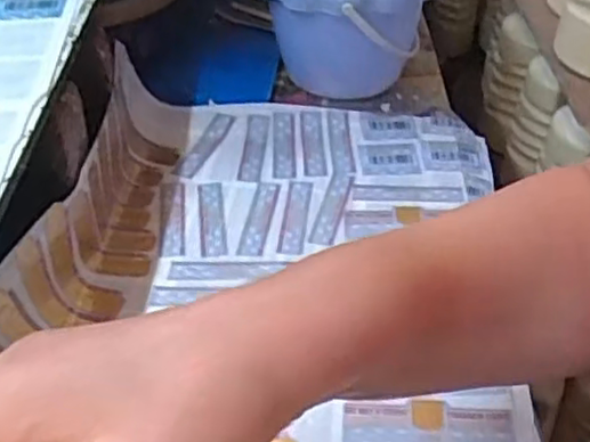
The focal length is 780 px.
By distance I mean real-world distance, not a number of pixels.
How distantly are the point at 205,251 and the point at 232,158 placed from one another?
0.114 m

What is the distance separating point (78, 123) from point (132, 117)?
0.481 feet

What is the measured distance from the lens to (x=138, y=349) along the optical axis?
219 mm

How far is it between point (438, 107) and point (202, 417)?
0.546 metres

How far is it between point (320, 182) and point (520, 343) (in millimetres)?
312

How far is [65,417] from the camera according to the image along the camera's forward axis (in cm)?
20.9

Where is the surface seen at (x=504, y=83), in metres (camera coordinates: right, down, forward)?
(0.302, -0.196, 1.105)

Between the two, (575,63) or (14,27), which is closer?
(14,27)

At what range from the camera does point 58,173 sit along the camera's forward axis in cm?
47.9

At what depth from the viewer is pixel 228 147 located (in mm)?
647

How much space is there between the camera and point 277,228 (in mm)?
566

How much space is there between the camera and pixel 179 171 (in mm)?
625

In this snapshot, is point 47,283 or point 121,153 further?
point 121,153

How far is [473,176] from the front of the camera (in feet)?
2.022

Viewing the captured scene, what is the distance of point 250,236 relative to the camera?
0.558m

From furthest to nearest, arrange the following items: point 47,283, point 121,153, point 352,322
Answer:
point 121,153 > point 47,283 > point 352,322

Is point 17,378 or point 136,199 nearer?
point 17,378

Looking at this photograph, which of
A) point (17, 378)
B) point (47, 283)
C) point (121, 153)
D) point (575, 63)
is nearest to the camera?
point (17, 378)

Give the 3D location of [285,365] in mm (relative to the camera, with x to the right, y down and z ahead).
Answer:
(-2, 41, 219)

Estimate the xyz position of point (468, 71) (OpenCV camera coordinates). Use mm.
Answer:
(330, -283, 1462)

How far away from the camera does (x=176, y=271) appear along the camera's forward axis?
20.92 inches

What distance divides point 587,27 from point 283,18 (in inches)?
11.19

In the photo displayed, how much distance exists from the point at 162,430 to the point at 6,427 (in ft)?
0.146
